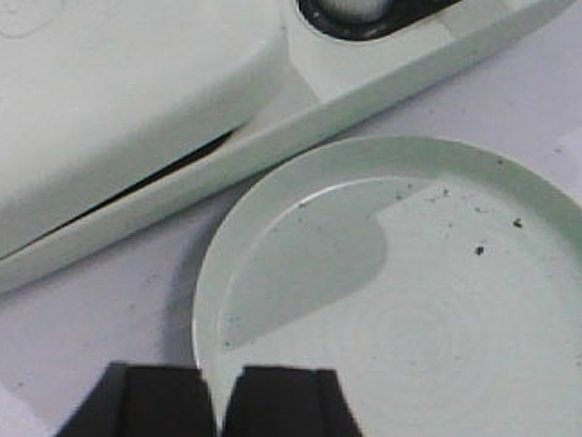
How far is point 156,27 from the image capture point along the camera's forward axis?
318 mm

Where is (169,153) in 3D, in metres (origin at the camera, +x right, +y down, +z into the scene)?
(-0.045, -0.024, 0.325)

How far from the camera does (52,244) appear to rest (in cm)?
32.7

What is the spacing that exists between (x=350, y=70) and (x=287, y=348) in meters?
0.120

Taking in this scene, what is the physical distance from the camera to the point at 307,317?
1.236 feet

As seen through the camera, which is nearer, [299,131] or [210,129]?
[210,129]

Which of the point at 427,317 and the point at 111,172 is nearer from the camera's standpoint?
the point at 111,172

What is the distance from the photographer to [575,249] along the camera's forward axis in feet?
1.302

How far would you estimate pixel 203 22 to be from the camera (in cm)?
32.0

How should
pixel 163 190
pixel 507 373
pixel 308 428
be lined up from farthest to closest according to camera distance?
pixel 507 373
pixel 163 190
pixel 308 428

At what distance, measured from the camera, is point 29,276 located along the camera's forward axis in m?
0.343

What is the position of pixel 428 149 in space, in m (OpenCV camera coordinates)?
(0.063, -0.032, 0.409)

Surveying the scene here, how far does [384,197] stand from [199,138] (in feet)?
0.368

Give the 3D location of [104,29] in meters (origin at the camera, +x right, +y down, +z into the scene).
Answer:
(-0.068, -0.069, 0.317)

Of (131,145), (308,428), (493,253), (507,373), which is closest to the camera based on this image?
(308,428)

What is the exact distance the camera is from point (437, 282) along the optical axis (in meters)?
0.390

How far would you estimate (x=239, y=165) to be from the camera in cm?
36.4

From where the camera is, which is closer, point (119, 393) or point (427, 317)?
point (119, 393)

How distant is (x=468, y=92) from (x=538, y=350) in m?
0.138

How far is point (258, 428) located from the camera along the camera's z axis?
0.099 m

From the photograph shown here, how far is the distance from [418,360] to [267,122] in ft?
0.384

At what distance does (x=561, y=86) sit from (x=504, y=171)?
74 millimetres

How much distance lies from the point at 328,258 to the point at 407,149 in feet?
0.210
